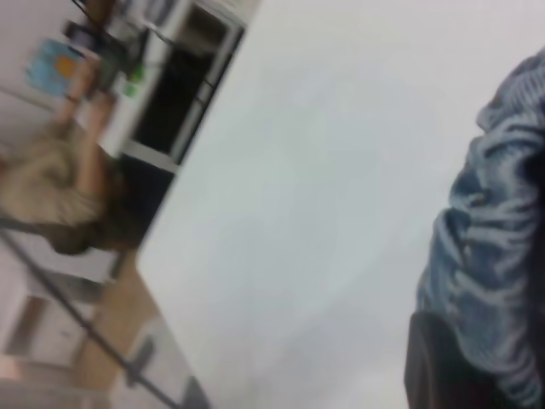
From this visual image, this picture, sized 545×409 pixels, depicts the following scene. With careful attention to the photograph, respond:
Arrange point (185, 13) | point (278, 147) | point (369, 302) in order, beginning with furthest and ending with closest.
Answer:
point (185, 13)
point (278, 147)
point (369, 302)

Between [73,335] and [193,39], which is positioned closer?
[193,39]

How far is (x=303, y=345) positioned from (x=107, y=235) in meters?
1.733

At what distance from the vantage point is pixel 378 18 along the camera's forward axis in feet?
1.779

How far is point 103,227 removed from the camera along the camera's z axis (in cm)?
203.5

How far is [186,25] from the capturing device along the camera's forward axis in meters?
1.676

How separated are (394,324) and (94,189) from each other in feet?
5.746

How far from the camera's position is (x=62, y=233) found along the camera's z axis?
6.635 ft

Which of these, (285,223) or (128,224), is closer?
(285,223)

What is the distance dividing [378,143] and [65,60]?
274.9 centimetres

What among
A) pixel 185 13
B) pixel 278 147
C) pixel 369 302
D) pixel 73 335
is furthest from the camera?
pixel 73 335

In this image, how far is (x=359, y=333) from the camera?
11.0cm

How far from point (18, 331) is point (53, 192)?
1.398 metres

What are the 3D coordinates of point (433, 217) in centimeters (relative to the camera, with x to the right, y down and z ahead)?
(12.5, 0.7, 39.5)

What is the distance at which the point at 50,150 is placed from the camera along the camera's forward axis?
223.1cm

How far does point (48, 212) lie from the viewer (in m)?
2.001

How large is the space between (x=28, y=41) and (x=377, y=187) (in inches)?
119.02

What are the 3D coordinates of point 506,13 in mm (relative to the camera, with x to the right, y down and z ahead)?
(184, -151, 403)

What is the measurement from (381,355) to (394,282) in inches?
2.21

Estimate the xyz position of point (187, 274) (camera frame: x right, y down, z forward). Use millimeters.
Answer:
(-105, 87, 682)

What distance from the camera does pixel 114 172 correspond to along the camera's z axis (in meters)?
1.957

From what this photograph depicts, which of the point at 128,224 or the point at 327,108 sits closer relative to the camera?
the point at 327,108

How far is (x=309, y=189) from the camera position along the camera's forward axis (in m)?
0.531
